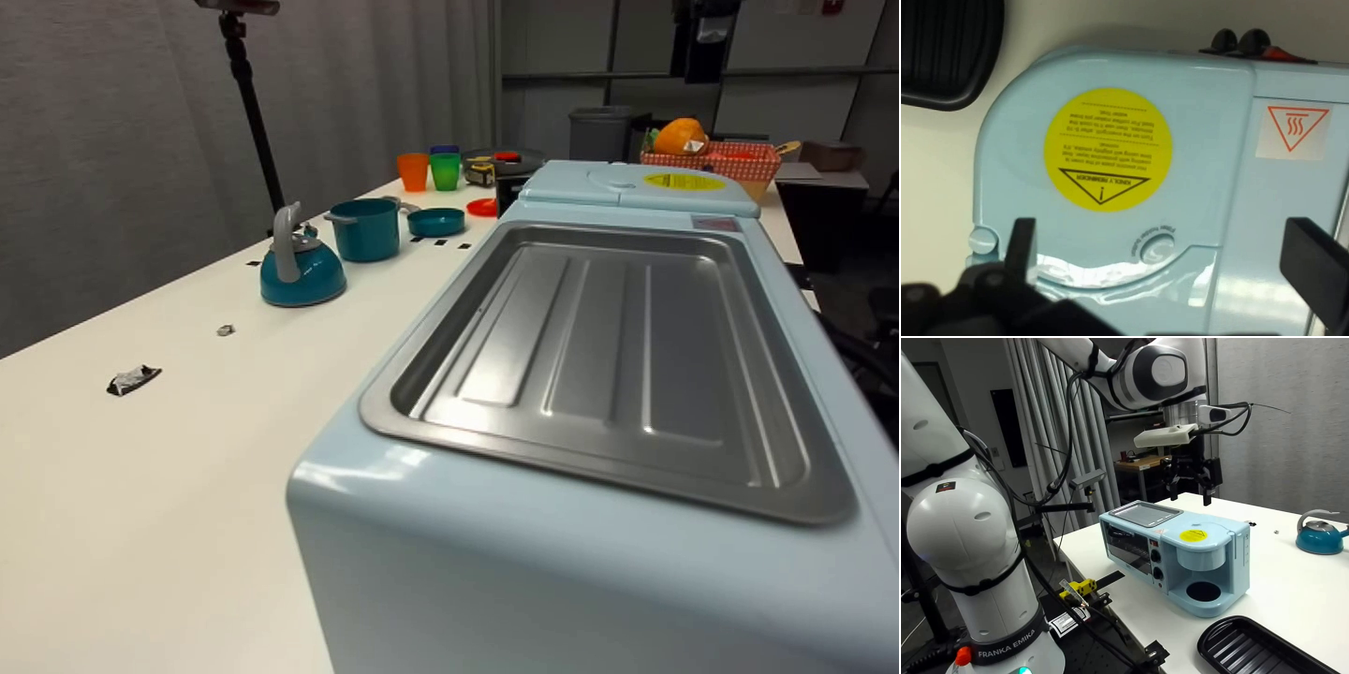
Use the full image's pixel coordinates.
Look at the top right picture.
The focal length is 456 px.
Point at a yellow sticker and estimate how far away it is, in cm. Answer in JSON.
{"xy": [1107, 148], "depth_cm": 23.2}
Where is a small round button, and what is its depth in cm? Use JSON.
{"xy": [1159, 250], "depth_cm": 24.8}
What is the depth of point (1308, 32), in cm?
41.5
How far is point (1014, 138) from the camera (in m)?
0.233
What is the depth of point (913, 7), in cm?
41.2
